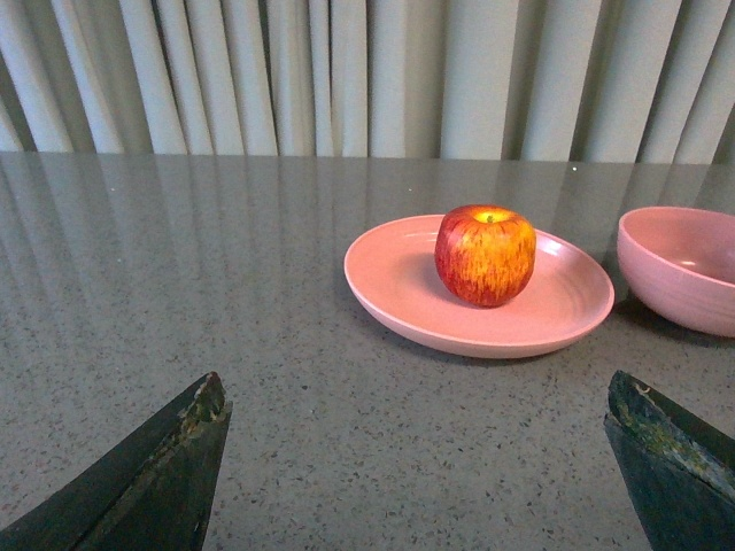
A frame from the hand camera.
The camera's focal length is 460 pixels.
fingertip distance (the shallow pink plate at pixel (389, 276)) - 27.1 centimetres
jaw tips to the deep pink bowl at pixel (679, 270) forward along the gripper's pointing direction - 16.2 centimetres
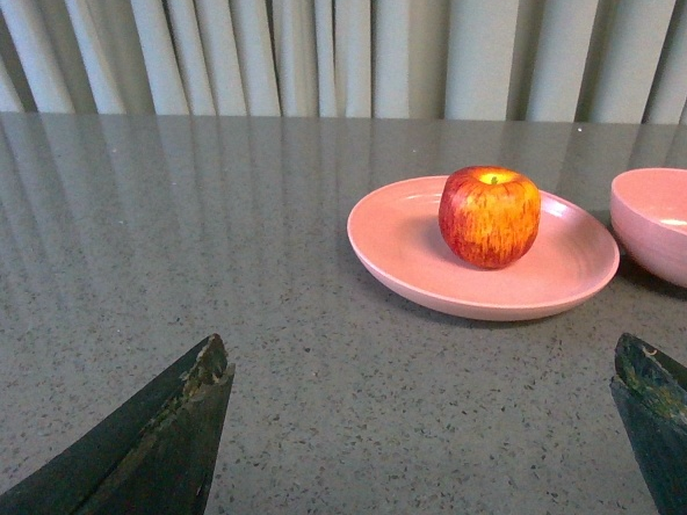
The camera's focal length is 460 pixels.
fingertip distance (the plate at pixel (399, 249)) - 25.8 centimetres
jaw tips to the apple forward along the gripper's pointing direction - 19.3 centimetres
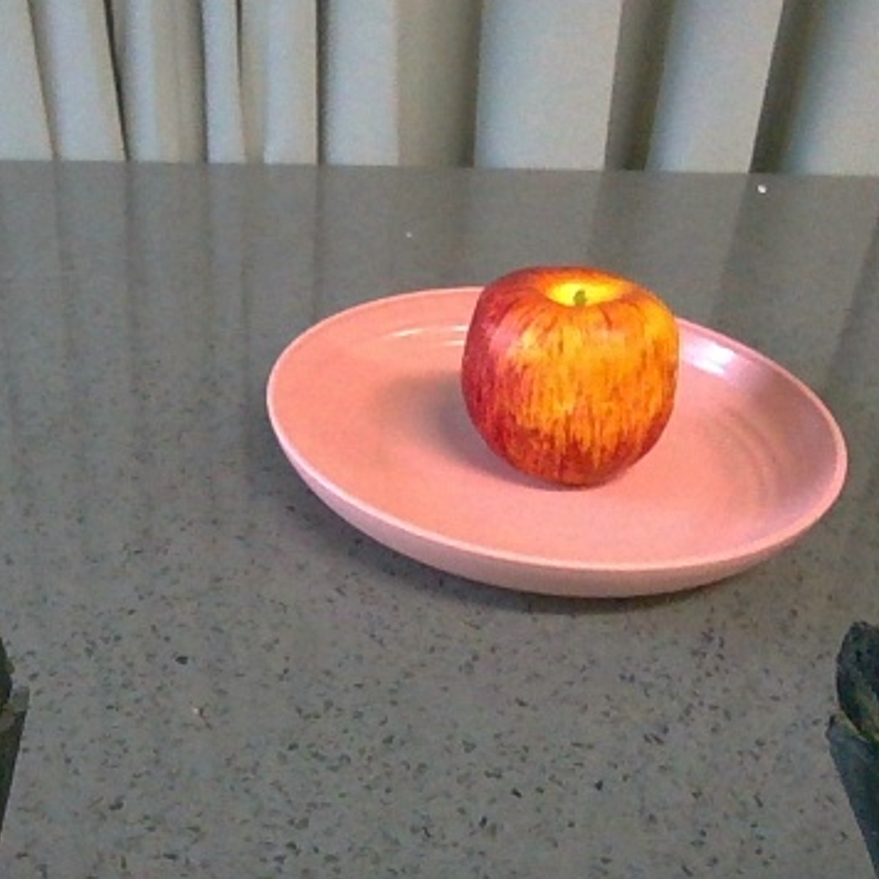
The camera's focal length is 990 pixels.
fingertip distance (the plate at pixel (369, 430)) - 26.6 centimetres
